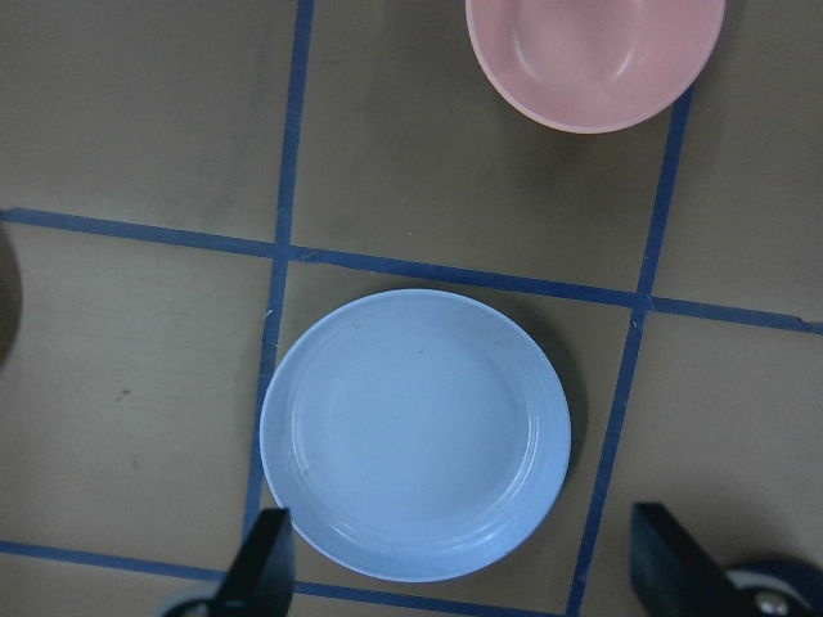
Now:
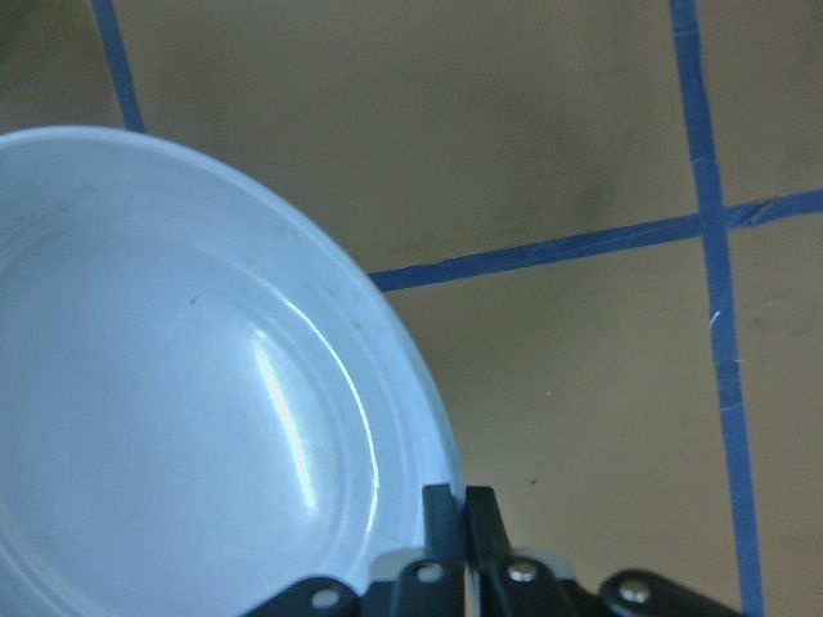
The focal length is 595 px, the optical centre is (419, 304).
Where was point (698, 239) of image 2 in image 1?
[270, 260]
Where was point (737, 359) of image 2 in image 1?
[276, 344]
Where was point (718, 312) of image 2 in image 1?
[271, 310]
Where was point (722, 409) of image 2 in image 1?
[260, 375]
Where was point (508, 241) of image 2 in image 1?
[151, 219]
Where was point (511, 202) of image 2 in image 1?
[160, 195]
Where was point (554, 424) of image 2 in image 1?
[151, 354]
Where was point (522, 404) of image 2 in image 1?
[133, 334]
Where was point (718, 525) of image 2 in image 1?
[241, 453]
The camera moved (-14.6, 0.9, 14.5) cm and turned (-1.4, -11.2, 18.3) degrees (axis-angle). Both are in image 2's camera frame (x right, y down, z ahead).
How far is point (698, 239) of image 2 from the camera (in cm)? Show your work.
In image 1: (270, 260)
Lens distortion: small
Corrected for the turn = (270, 260) rotated by (1.4, 11.2, -18.3) degrees = (379, 277)
Parallax in x = 379 - 698 = -319 px
Pixels from centre = 379 - 419 = -40 px
Depth = (focal length * move right - pixels from centre * move ahead) / parallax = (595 * (-14.6) - (-40) * 14.5) / (-319) = (-8687 - (-580)) / (-319) = -8107 / (-319) = 25.4 cm
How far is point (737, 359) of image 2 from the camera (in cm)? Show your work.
In image 1: (276, 344)
Lens distortion: small
Corrected for the turn = (276, 344) rotated by (1.4, 11.2, -18.3) degrees = (410, 352)
Parallax in x = 410 - 737 = -327 px
Pixels from centre = 410 - 419 = -9 px
Depth = (focal length * move right - pixels from centre * move ahead) / parallax = (595 * (-14.6) - (-9) * 14.5) / (-327) = (-8687 - (-130.5)) / (-327) = -8556.5 / (-327) = 26.2 cm
